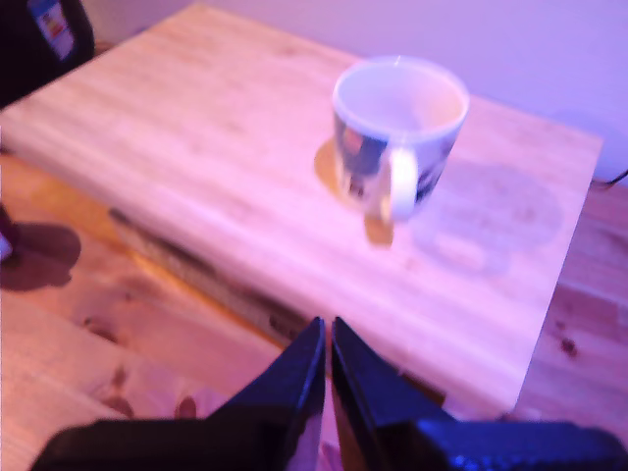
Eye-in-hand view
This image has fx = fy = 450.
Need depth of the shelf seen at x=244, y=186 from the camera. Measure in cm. approx. 35.2 centimetres
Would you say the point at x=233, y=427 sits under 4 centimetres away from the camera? no
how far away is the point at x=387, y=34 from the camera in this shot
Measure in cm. approx. 54.7 centimetres
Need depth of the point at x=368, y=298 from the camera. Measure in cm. approx. 28.9 centimetres
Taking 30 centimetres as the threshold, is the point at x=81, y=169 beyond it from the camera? yes
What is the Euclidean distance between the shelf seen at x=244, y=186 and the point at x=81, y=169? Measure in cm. approx. 13.3 centimetres
